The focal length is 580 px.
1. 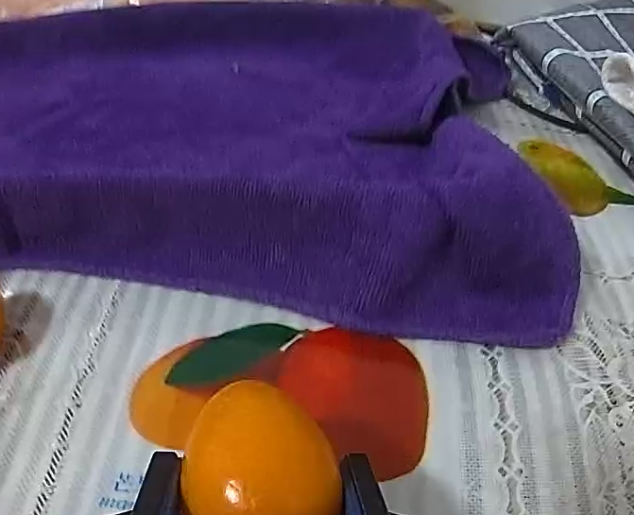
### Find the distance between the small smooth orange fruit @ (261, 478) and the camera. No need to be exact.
The range from the camera to the small smooth orange fruit @ (261, 478) is 99 mm.

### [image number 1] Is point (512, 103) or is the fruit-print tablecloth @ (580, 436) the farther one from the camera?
Between the fruit-print tablecloth @ (580, 436) and point (512, 103), the one that lies farther from the camera is point (512, 103).

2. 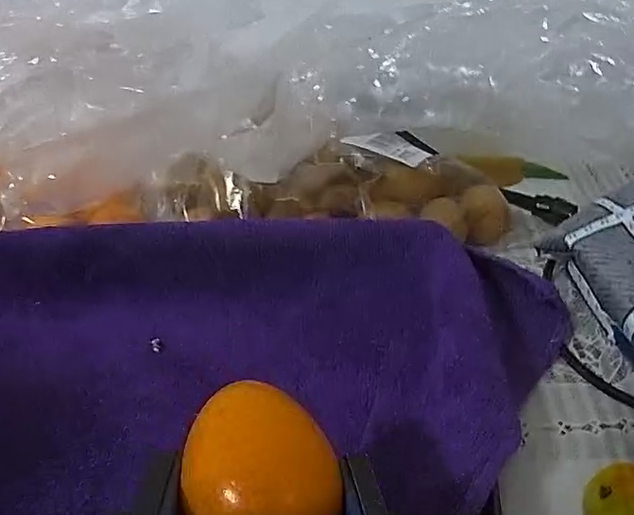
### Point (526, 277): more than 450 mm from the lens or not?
No.

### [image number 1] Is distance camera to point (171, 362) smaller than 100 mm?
No.

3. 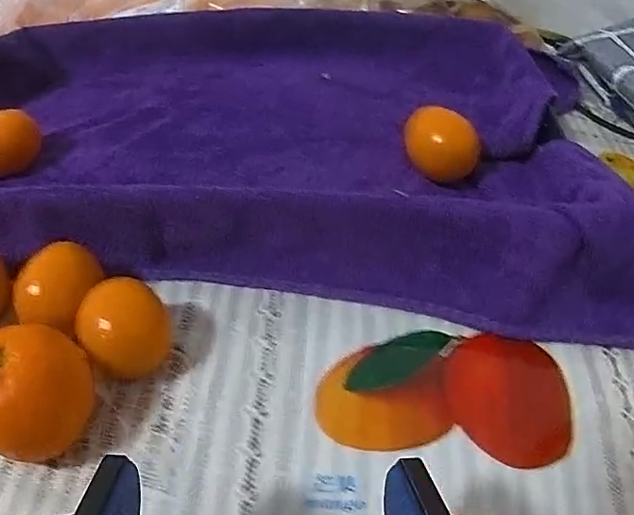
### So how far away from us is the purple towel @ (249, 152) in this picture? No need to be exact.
The z-distance from the camera to the purple towel @ (249, 152) is 276 mm.

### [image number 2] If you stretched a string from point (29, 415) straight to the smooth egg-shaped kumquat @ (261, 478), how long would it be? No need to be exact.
The segment joining point (29, 415) and the smooth egg-shaped kumquat @ (261, 478) has a length of 132 mm.

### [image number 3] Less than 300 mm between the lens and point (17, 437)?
Yes.

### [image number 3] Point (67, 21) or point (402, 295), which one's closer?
Checking point (402, 295) against point (67, 21), the one with less depth is point (402, 295).

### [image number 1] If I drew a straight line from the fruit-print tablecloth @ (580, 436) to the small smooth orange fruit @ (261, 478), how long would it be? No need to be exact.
The vector from the fruit-print tablecloth @ (580, 436) to the small smooth orange fruit @ (261, 478) has a length of 99 mm.

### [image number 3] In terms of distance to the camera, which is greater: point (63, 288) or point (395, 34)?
From the camera's viewpoint, the farther of point (63, 288) and point (395, 34) is point (395, 34).

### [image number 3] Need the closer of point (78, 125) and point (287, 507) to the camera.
Between point (78, 125) and point (287, 507), the lens is nearest to point (287, 507).

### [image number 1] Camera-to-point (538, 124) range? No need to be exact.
The distance between the camera and point (538, 124) comes out to 298 mm.

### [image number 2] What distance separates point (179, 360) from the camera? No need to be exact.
Point (179, 360) lies at roughly 210 mm from the camera.

